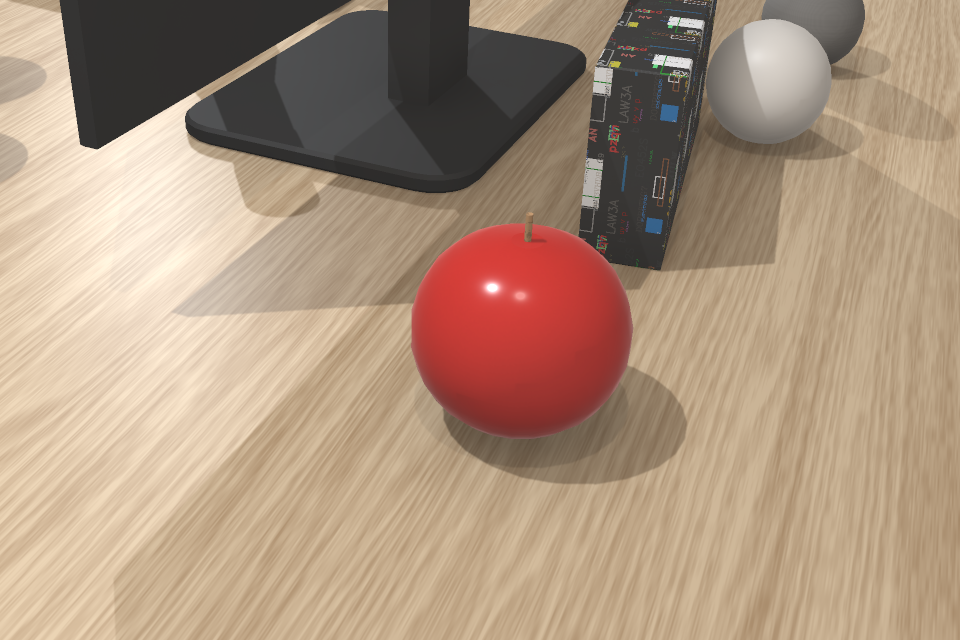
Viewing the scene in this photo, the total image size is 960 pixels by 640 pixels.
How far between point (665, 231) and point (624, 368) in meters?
0.130

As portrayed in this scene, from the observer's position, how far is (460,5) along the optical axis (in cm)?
68.4

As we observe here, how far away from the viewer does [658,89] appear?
0.507 metres

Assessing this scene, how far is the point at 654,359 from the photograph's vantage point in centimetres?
49.0

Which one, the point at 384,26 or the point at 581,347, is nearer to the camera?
the point at 581,347

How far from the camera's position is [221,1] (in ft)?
1.669

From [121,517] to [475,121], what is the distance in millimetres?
334

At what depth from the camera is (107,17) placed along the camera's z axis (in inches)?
17.43

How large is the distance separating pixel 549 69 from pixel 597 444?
35.0 centimetres

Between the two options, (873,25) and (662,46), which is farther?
(873,25)

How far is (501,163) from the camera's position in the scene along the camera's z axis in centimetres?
64.0

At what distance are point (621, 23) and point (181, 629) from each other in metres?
0.336

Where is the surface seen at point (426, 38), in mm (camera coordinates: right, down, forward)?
(-29, -152, 655)

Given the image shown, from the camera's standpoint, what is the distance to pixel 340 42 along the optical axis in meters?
0.755

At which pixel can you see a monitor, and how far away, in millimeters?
(319, 82), 698 millimeters

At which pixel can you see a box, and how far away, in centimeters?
(644, 127), 51.7 centimeters

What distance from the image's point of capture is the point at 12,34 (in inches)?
30.33

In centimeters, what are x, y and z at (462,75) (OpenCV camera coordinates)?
(-1.0, -14.3, 71.2)

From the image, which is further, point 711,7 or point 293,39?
point 293,39
